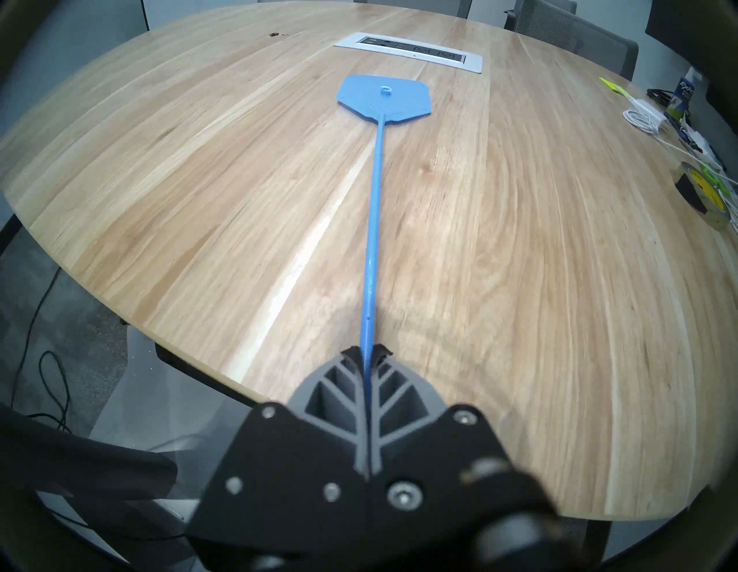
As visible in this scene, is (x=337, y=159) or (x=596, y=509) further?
(x=337, y=159)

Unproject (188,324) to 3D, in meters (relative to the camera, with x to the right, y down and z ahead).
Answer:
(-0.096, 0.024, 0.144)

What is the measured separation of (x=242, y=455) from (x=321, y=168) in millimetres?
210

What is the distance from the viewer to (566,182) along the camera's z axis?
9.40 inches

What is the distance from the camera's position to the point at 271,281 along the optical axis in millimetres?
162

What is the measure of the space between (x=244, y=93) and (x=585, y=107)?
505 millimetres

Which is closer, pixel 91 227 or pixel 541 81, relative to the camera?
pixel 91 227

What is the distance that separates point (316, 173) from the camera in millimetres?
220

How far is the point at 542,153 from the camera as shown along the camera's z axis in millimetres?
265

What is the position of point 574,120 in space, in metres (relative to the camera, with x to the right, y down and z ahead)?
(0.288, -0.217, 0.330)

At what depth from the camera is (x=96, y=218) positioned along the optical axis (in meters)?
0.184

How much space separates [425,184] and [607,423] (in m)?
0.199

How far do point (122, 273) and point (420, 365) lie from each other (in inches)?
7.47

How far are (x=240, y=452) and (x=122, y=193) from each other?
246mm

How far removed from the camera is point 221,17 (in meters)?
0.631

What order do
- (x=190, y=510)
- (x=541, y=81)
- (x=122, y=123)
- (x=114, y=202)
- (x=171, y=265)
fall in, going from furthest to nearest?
1. (x=190, y=510)
2. (x=541, y=81)
3. (x=122, y=123)
4. (x=114, y=202)
5. (x=171, y=265)

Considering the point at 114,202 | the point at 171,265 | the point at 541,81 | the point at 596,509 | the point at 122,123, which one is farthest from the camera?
the point at 541,81

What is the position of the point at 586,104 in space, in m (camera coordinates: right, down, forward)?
(0.368, -0.289, 0.383)

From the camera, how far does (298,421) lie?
2.83 inches

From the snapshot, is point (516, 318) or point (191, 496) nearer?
point (516, 318)

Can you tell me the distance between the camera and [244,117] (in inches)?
10.53

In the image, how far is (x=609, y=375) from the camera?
0.455ft

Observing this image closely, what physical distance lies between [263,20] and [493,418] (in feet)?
2.859
